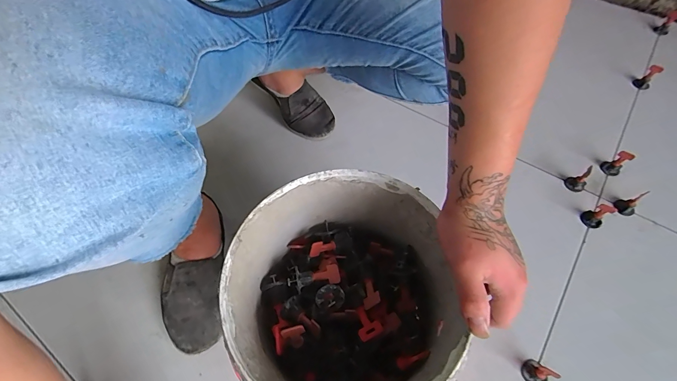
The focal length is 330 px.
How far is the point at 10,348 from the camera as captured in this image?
0.806 ft

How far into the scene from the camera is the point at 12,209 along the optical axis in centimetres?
12.8

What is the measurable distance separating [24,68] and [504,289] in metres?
0.333

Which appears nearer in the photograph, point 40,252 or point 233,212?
point 40,252

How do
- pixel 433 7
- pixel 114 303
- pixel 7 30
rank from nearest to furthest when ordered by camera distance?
pixel 7 30 → pixel 433 7 → pixel 114 303

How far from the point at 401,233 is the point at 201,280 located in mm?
309

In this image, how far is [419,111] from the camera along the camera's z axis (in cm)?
71.8

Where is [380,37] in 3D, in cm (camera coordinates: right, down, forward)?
(4.9, -18.1, 38.8)

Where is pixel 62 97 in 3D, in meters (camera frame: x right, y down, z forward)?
(-0.110, -0.037, 0.131)

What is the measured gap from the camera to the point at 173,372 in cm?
49.0

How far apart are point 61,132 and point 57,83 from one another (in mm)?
20

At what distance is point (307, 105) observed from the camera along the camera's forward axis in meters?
0.683

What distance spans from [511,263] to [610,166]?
50.4 cm

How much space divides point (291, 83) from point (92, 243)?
0.519 m

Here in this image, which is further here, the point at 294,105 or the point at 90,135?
the point at 294,105

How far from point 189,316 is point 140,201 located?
37.8cm

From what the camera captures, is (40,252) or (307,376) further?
(307,376)

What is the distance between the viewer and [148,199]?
179 mm

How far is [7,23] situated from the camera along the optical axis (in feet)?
0.371

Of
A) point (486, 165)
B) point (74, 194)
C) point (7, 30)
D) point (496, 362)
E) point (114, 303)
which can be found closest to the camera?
point (7, 30)

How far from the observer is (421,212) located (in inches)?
14.30

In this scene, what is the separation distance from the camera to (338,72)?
534 mm

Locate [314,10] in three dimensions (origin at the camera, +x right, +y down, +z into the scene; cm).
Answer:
(-2.8, -21.2, 38.9)
